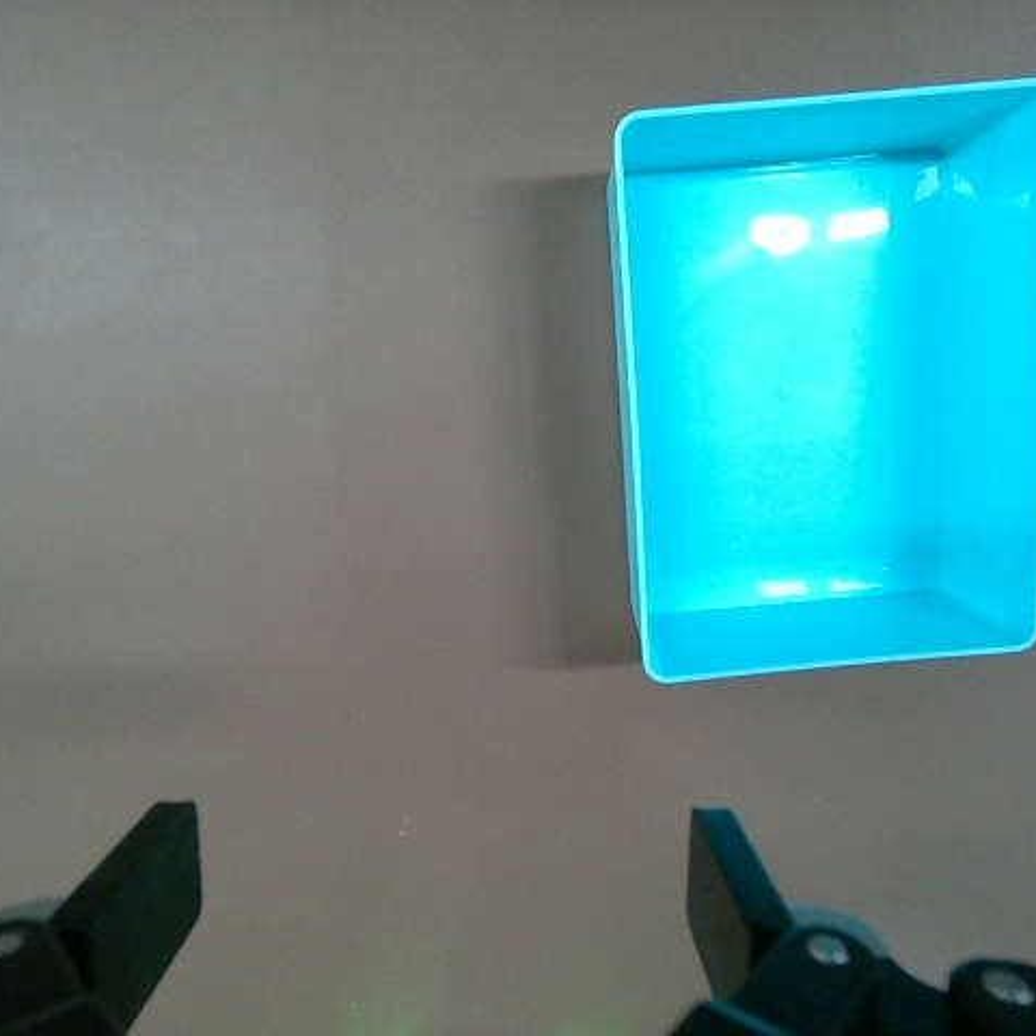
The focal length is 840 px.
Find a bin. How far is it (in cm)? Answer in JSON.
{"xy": [631, 389], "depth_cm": 49.2}
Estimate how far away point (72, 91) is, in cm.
52.2
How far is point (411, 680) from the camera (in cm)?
60.2
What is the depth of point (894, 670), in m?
0.607
